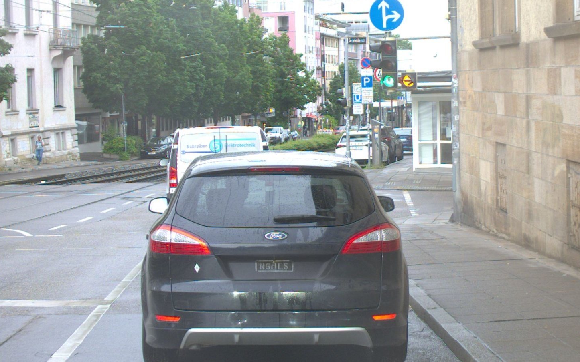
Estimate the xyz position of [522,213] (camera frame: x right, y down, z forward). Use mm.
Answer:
(3072, 424, 18245)

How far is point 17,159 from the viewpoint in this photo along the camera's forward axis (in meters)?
70.5

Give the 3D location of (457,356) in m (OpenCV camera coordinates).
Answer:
(1.22, 1.28, 10.10)

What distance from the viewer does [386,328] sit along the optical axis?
27.9 feet

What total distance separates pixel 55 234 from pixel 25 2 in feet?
163

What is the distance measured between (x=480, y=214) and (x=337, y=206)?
1374 centimetres

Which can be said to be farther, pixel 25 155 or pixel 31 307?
pixel 25 155

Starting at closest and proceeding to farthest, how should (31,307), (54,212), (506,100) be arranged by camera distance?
1. (31,307)
2. (506,100)
3. (54,212)

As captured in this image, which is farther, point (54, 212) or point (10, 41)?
point (10, 41)

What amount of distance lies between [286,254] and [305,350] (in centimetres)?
59

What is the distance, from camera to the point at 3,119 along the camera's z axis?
231 feet

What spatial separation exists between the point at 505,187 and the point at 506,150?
1.85ft

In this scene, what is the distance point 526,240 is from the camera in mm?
18111

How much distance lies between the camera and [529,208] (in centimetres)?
1759

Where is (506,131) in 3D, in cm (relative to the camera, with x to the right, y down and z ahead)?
(304, -68, 1932)

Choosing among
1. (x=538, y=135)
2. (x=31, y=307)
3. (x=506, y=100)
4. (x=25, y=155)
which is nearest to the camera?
(x=31, y=307)

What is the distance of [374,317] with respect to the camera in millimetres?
8420

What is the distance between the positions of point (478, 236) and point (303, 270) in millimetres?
11825

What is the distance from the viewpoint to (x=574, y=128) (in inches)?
584

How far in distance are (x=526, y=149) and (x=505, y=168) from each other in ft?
5.14

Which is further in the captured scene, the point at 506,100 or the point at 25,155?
the point at 25,155

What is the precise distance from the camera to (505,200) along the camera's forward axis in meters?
19.5

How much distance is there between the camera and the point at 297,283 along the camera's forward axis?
8.41 meters
